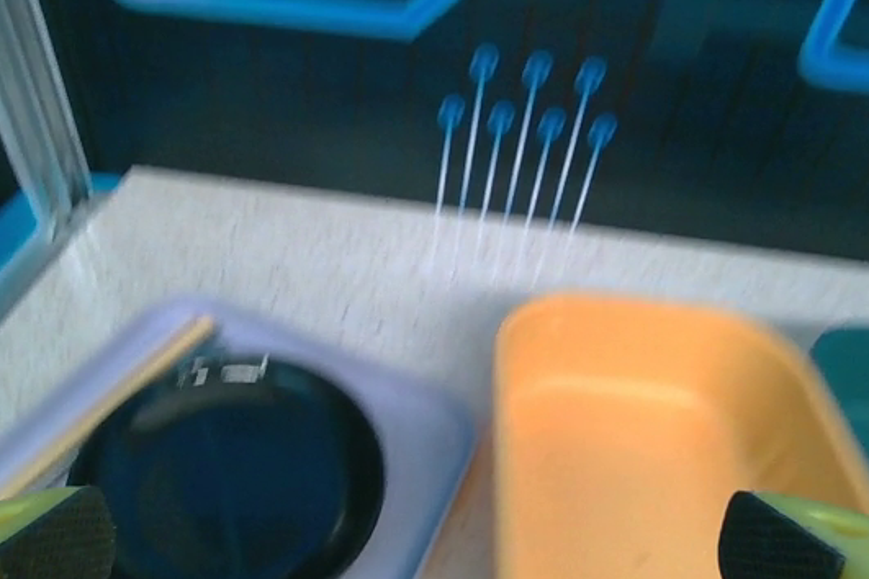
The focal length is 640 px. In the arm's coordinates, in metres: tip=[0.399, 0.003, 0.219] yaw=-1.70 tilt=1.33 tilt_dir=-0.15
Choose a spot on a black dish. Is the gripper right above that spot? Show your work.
Black dish: at (226, 496)
Going straight down, the gripper lands: below the picture
Offset right in the picture ≈ -0.072 m
Offset up in the picture ≈ 0.113 m
Picture right, in the arm's axes = (cos(yaw), sin(yaw)) = (cos(-1.70), sin(-1.70)) = (-0.129, -0.992)
Picture up, in the arm's axes = (-sin(yaw), cos(yaw)) = (0.992, -0.129)
Move = offset right × picture right + offset up × picture up = -0.072 × (-0.129, -0.992) + 0.113 × (0.992, -0.129) = (0.121, 0.057) m
Target = tip + move = (0.399, 0.003) + (0.121, 0.057) = (0.520, 0.060) m
Length of the move = √(0.121² + 0.057²) = 0.134 m
Lined up (within 0.02 m)? 0.134 ≥ 0.02, so no
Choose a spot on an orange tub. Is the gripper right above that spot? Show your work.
Orange tub: at (652, 471)
Going straight down, the gripper lands: below the picture
Offset right in the picture ≈ 0.145 m
Offset up in the picture ≈ 0.148 m
Picture right, in the arm's axes = (cos(yaw), sin(yaw)) = (cos(-1.70), sin(-1.70)) = (-0.129, -0.992)
Picture up, in the arm's axes = (-sin(yaw), cos(yaw)) = (0.992, -0.129)
Move = offset right × picture right + offset up × picture up = 0.145 × (-0.129, -0.992) + 0.148 × (0.992, -0.129) = (0.128, -0.163) m
Target = tip + move = (0.399, 0.003) + (0.128, -0.163) = (0.527, -0.160) m
Length of the move = √(0.128² + (-0.163)²) = 0.207 m
Lined up (within 0.02 m)? 0.207 ≥ 0.02, so no
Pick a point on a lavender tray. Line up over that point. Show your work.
Lavender tray: at (423, 457)
Going straight down, the gripper lands: below the picture
Offset right in the picture ≈ 0.022 m
Offset up in the picture ≈ 0.151 m
Picture right, in the arm's axes = (cos(yaw), sin(yaw)) = (cos(-1.70), sin(-1.70)) = (-0.129, -0.992)
Picture up, in the arm's axes = (-sin(yaw), cos(yaw)) = (0.992, -0.129)
Move = offset right × picture right + offset up × picture up = 0.022 × (-0.129, -0.992) + 0.151 × (0.992, -0.129) = (0.147, -0.041) m
Target = tip + move = (0.399, 0.003) + (0.147, -0.041) = (0.546, -0.038) m
Length of the move = √(0.147² + (-0.041)²) = 0.153 m
Lined up before moving (within 0.02 m)? 0.153 ≥ 0.02, so no
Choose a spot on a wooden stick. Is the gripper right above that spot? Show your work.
Wooden stick: at (112, 406)
Going straight down, the gripper lands: below the picture
Offset right in the picture ≈ -0.142 m
Offset up in the picture ≈ 0.161 m
Picture right, in the arm's axes = (cos(yaw), sin(yaw)) = (cos(-1.70), sin(-1.70)) = (-0.129, -0.992)
Picture up, in the arm's axes = (-sin(yaw), cos(yaw)) = (0.992, -0.129)
Move = offset right × picture right + offset up × picture up = -0.142 × (-0.129, -0.992) + 0.161 × (0.992, -0.129) = (0.178, 0.120) m
Target = tip + move = (0.399, 0.003) + (0.178, 0.120) = (0.577, 0.123) m
Length of the move = √(0.178² + 0.120²) = 0.215 m
Lined up (within 0.02 m)? 0.215 ≥ 0.02, so no
